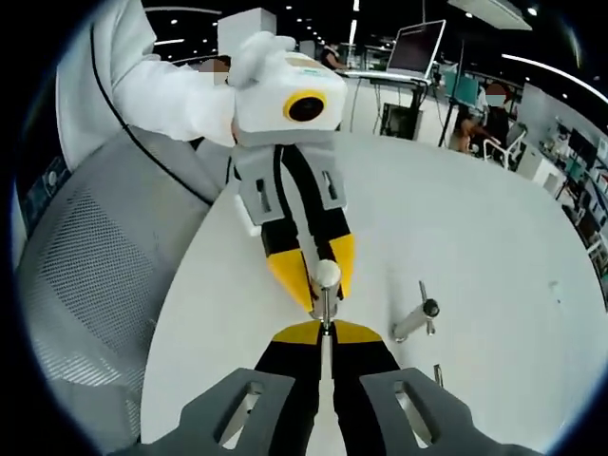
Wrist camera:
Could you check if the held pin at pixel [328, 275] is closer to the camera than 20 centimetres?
yes
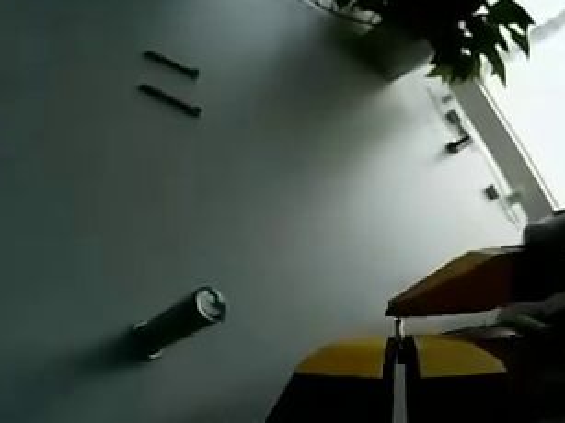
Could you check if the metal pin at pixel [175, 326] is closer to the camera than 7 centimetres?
no
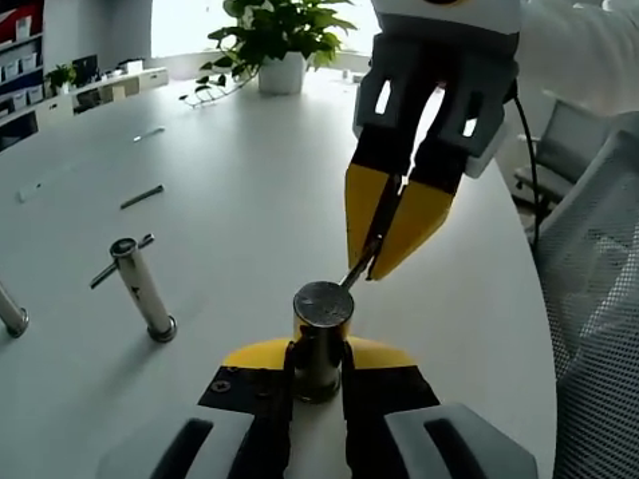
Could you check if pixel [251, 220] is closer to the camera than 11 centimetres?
no
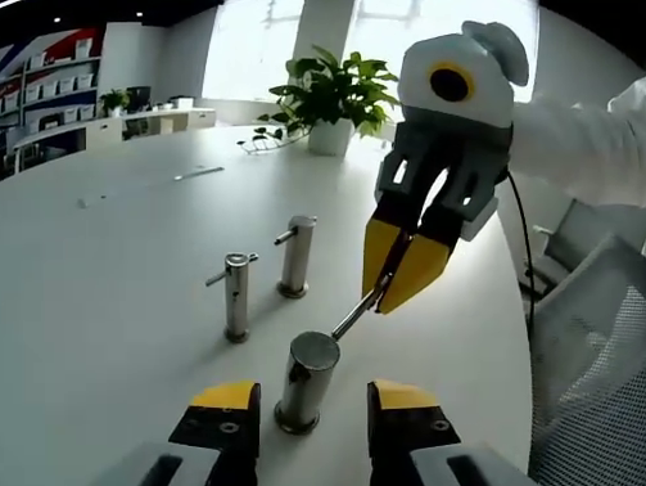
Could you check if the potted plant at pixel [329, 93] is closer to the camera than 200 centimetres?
yes
